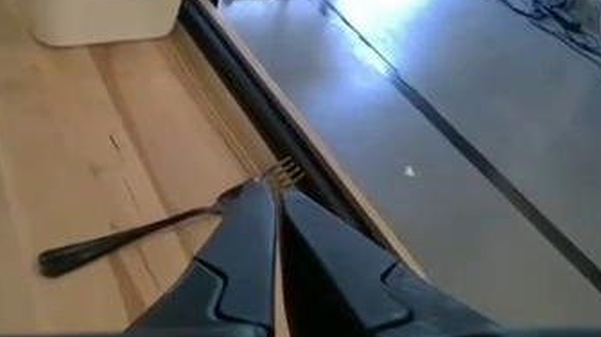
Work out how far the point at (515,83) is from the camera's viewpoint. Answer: About 242.7 cm.
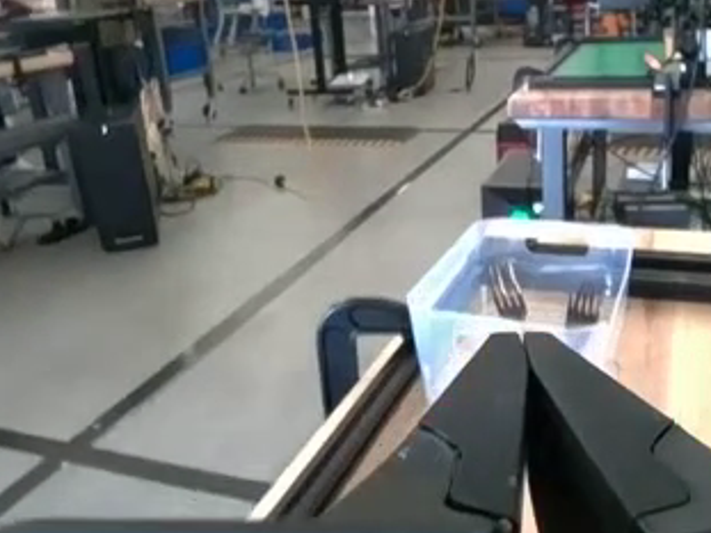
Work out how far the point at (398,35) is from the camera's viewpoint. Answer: About 547.2 cm.
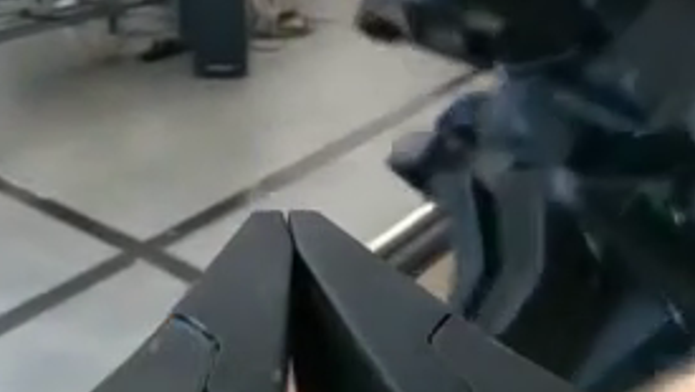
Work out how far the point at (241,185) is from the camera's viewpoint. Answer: About 269.4 cm.
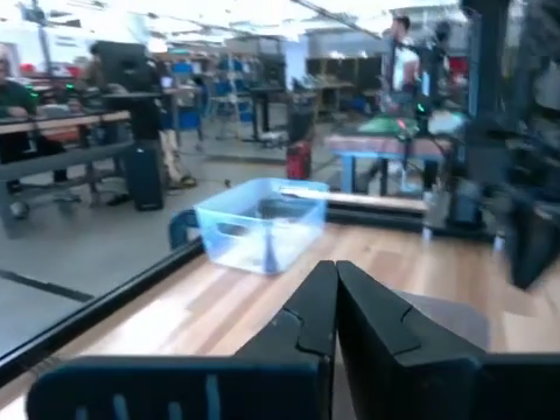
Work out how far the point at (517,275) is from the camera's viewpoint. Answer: About 35.3 cm.
